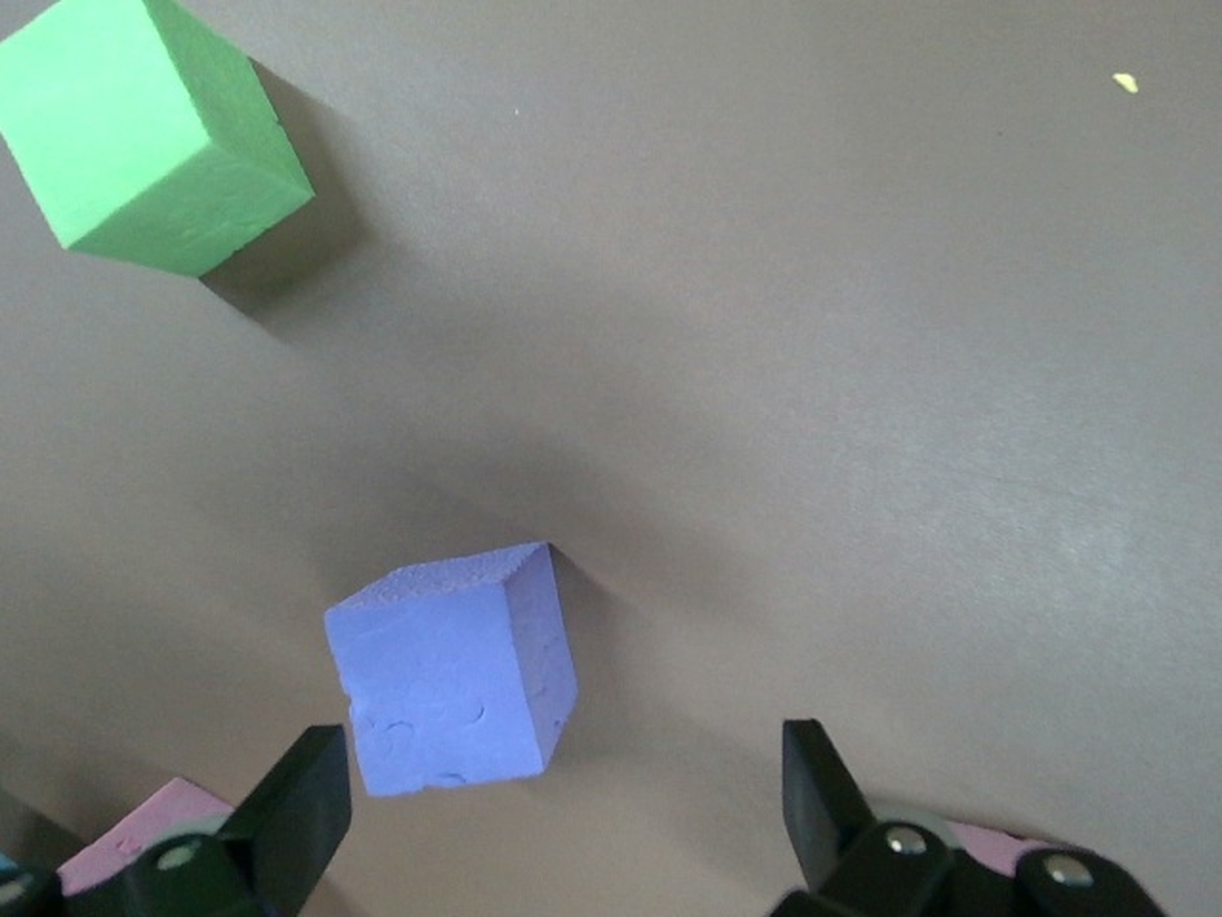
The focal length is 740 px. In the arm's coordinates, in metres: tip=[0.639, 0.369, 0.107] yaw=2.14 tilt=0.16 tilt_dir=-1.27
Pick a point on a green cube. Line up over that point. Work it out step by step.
Green cube: pixel (149, 148)
Spot straight below the gripper: (627, 602)
Offset right in the picture ≈ -0.130 m
Offset up in the picture ≈ 0.149 m
Picture right, in the arm's axes = (cos(yaw), sin(yaw)) = (cos(2.14), sin(2.14)) = (-0.539, 0.842)
Picture up, in the arm's axes = (-sin(yaw), cos(yaw)) = (-0.842, -0.539)
Move = offset right × picture right + offset up × picture up = -0.130 × (-0.539, 0.842) + 0.149 × (-0.842, -0.539) = (-0.055, -0.190) m
Target = tip + move = (0.639, 0.369) + (-0.055, -0.190) = (0.584, 0.179) m
Distance to move = √((-0.055)² + (-0.190)²) = 0.198 m
Lined up already (within 0.02 m)? 0.198 ≥ 0.02, so no
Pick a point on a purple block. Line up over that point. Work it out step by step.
Purple block: pixel (451, 648)
Spot straight below the gripper: (627, 602)
Offset right in the picture ≈ -0.045 m
Offset up in the picture ≈ 0.000 m
Picture right, in the arm's axes = (cos(yaw), sin(yaw)) = (cos(2.14), sin(2.14)) = (-0.539, 0.842)
Picture up, in the arm's axes = (-sin(yaw), cos(yaw)) = (-0.842, -0.539)
Move = offset right × picture right + offset up × picture up = -0.045 × (-0.539, 0.842) + 0.000 × (-0.842, -0.539) = (0.024, -0.038) m
Target = tip + move = (0.639, 0.369) + (0.024, -0.038) = (0.663, 0.331) m
Distance to move = √(0.024² + (-0.038)²) = 0.045 m
Lined up already (within 0.02 m)? 0.045 ≥ 0.02, so no
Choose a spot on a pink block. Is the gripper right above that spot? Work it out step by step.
Pink block: pixel (180, 801)
Spot straight below the gripper: (627, 602)
Offset right in the picture ≈ -0.179 m
Offset up in the picture ≈ -0.083 m
Picture right, in the arm's axes = (cos(yaw), sin(yaw)) = (cos(2.14), sin(2.14)) = (-0.539, 0.842)
Picture up, in the arm's axes = (-sin(yaw), cos(yaw)) = (-0.842, -0.539)
Move = offset right × picture right + offset up × picture up = -0.179 × (-0.539, 0.842) + (-0.083) × (-0.842, -0.539) = (0.166, -0.106) m
Target = tip + move = (0.639, 0.369) + (0.166, -0.106) = (0.805, 0.263) m
Distance to move = √(0.166² + (-0.106)²) = 0.197 m
Lined up (within 0.02 m)? 0.197 ≥ 0.02, so no
